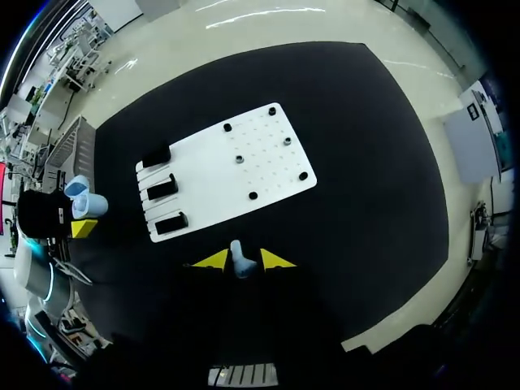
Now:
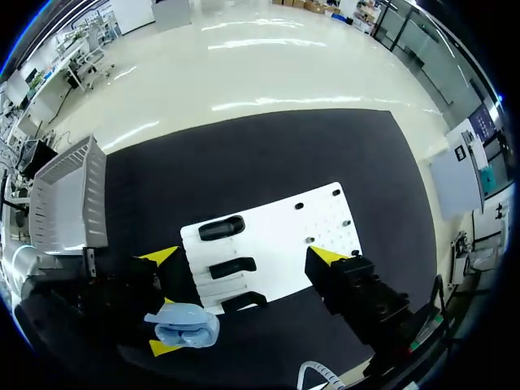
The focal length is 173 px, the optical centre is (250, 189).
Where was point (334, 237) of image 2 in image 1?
[272, 157]
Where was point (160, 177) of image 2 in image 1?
[128, 131]
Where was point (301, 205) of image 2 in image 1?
[229, 125]
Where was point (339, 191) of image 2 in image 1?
[275, 109]
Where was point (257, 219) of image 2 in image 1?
[190, 145]
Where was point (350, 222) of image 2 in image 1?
[292, 140]
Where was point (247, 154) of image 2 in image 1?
[188, 96]
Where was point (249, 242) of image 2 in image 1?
[182, 167]
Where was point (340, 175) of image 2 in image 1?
[283, 99]
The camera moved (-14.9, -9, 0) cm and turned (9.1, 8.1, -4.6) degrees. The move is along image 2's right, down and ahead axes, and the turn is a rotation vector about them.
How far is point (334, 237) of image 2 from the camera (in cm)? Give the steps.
Match in image 1: (272, 157)
Lens distortion: too large to triangulate
Depth by eye: about 26.5 cm
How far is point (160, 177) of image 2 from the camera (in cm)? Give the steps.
Match in image 1: (128, 131)
Lens distortion: too large to triangulate
Depth by eye: about 28.4 cm
